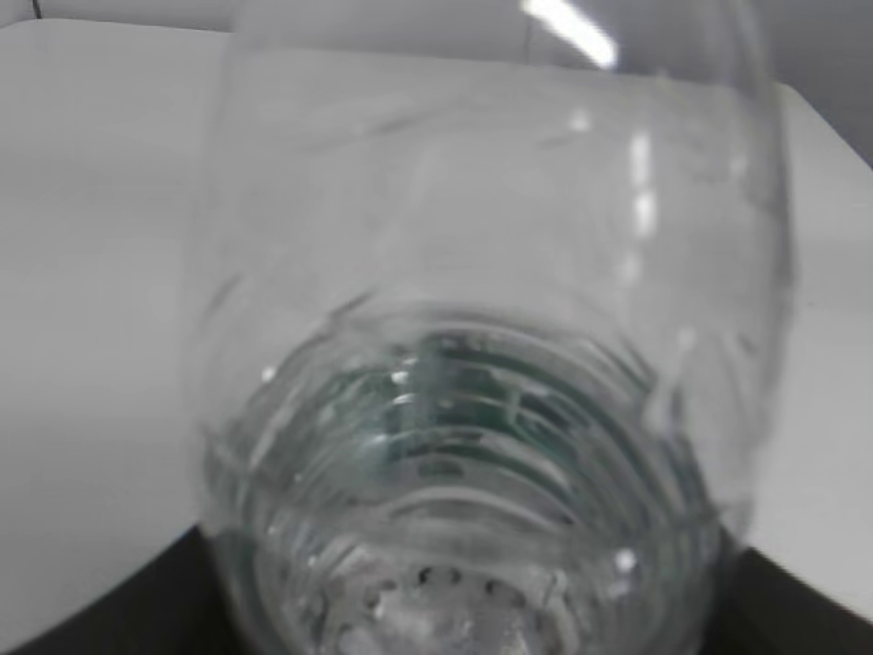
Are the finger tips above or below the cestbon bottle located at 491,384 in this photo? below
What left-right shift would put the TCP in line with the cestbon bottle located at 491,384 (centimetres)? right 1.3
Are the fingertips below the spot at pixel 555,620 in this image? no
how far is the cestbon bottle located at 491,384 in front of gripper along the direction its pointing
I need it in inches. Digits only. 3.2
